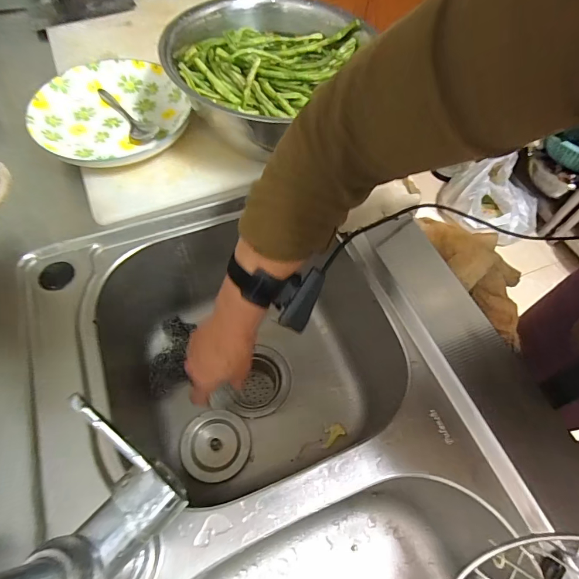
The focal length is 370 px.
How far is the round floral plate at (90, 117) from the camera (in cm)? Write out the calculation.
Opposite edges: (29, 135), (188, 99)
Real size ≈ 21.7 cm
Size in pixels = sqrt((188 - 29)^2 + (135 - 99)^2) = 163 px
Depth = focal length * real size / size in pixels = 370 * 21.7 / 163 = 49.3 cm
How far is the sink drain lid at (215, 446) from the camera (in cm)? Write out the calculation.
Opposite edges: (215, 410), (215, 483)
Real size ≈ 9.7 cm
Size in pixels = 483 - 410 = 73 px
Depth = focal length * real size / size in pixels = 370 * 9.7 / 73 = 49.2 cm
